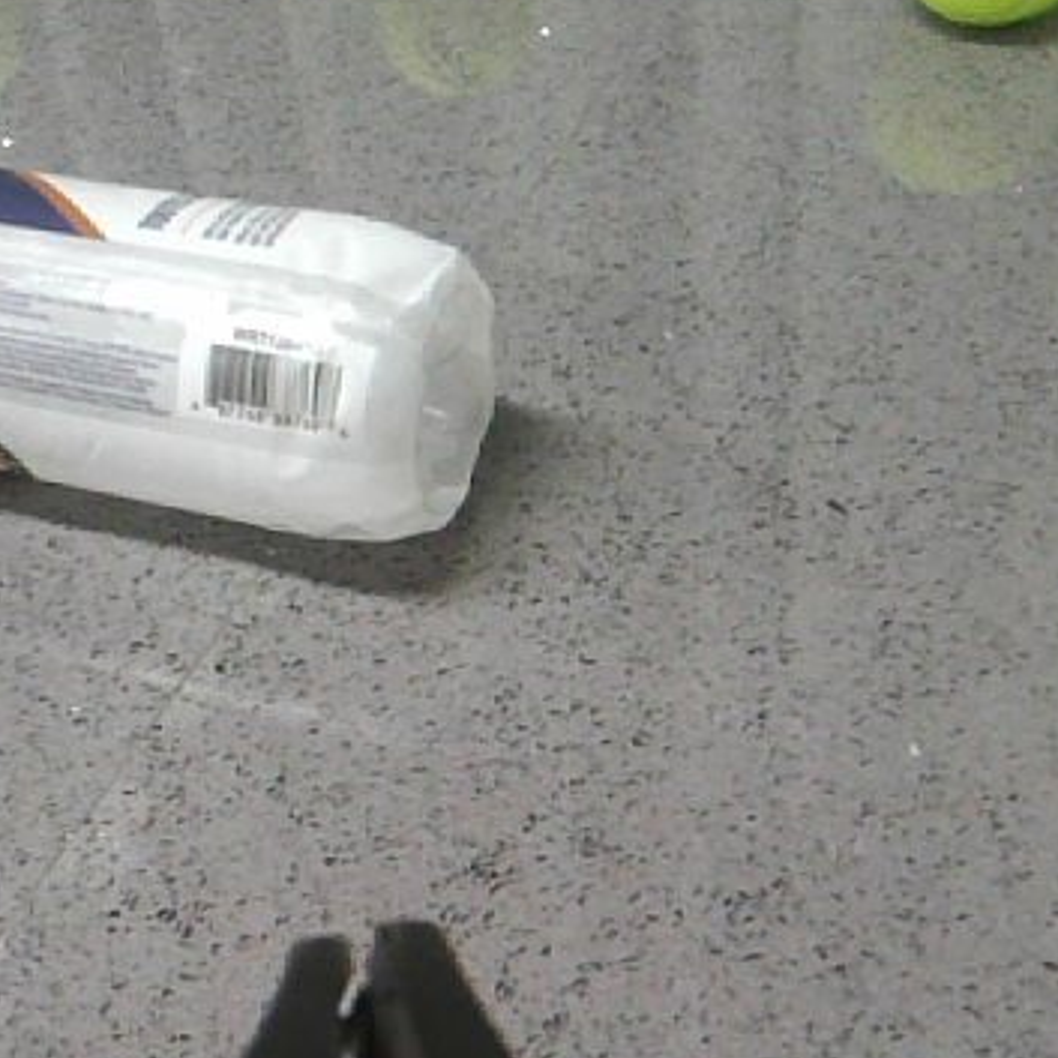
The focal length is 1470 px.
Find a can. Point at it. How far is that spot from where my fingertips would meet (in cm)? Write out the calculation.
Where the fingertips would meet: at (402, 1044), depth: about 11.7 cm
Can: at (277, 367), depth: about 31.5 cm
Ahead = object depth - fingertip depth = 31.5 - 11.7 = 19.8 cm
Right of the fingertips: about -2.2 cm
Down from the fingertips: about -9.0 cm
Straight-line distance = sqrt(ahead^2 + right^2 + down^2) = sqrt(19.8^2 + (-2.2)^2 + (-9.0)^2) = 21.9 cm
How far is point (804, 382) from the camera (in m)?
0.387
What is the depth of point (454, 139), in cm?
49.2
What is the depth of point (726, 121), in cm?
48.2
